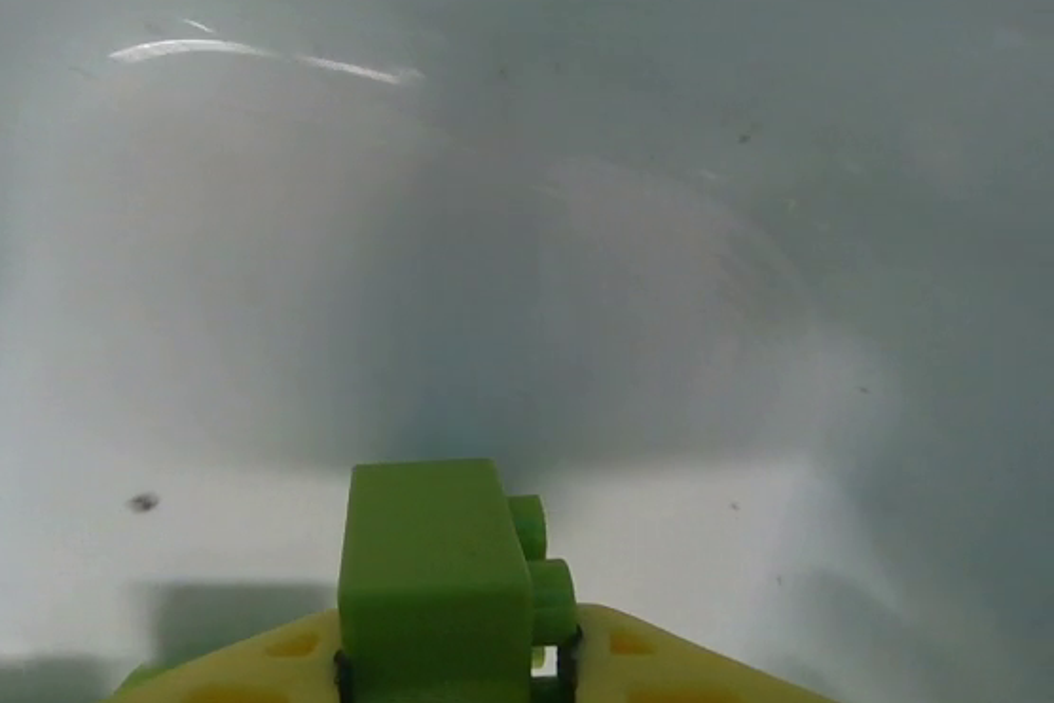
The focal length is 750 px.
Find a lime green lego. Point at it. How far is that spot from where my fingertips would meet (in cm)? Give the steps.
Where the fingertips would meet: pixel (461, 648), depth ≈ 9.3 cm
Lime green lego: pixel (444, 603), depth ≈ 7.3 cm
Forward = object depth - fingertip depth = 7.3 - 9.3 = -2.0 cm
Right of the fingertips ≈ -0.2 cm
Down from the fingertips ≈ -1.2 cm
Straight-line distance = sqrt(forward^2 + right^2 + down^2) = sqrt((-2.0)^2 + (-0.2)^2 + (-1.2)^2) = 2.3 cm
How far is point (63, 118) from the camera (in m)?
0.103
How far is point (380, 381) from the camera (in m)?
0.114
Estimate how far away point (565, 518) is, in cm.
11.7
